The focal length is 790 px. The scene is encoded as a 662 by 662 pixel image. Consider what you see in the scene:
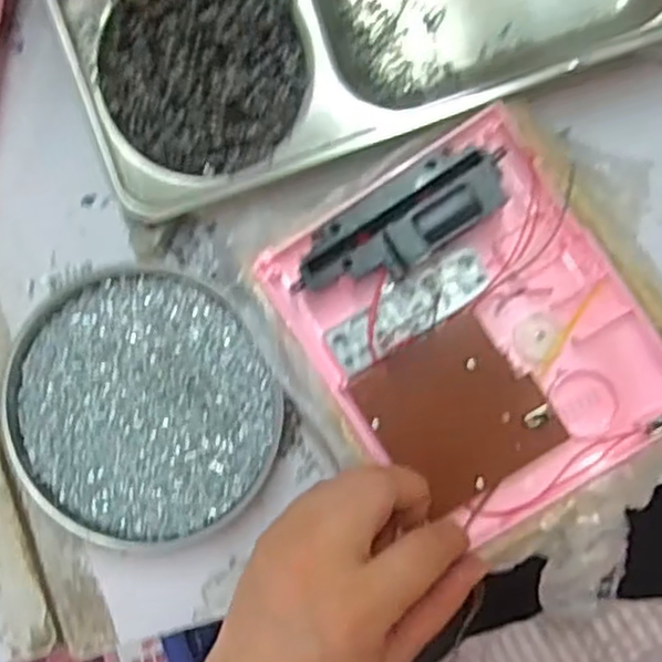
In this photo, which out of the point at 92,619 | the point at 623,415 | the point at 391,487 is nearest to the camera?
the point at 391,487

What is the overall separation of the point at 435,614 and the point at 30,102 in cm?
31.9

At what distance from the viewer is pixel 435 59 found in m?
0.39

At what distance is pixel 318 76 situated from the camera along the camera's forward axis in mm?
368

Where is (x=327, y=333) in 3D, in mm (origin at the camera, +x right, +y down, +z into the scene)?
(-2, 1, 364)

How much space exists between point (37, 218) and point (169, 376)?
10.8 centimetres

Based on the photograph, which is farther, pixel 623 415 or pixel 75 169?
pixel 75 169

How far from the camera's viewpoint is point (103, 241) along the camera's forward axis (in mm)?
406

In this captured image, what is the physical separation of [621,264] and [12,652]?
35.0 centimetres

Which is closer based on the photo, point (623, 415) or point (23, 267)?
point (623, 415)

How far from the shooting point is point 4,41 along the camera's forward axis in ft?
1.31

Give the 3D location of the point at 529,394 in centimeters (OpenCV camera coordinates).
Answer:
(8.9, 2.9, 35.7)

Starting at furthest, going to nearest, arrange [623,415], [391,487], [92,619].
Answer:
[92,619], [623,415], [391,487]

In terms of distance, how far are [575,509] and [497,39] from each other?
0.23 metres

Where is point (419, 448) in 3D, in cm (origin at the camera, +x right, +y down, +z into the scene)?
(4.0, 5.4, 36.0)

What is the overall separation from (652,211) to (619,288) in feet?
0.23

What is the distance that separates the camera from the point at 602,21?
0.38 m

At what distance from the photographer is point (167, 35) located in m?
0.37

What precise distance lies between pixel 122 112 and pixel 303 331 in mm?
134

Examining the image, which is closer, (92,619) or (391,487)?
(391,487)

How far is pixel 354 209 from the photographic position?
0.36 metres

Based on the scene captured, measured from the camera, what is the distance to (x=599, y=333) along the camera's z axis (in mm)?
362

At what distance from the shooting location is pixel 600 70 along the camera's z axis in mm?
398
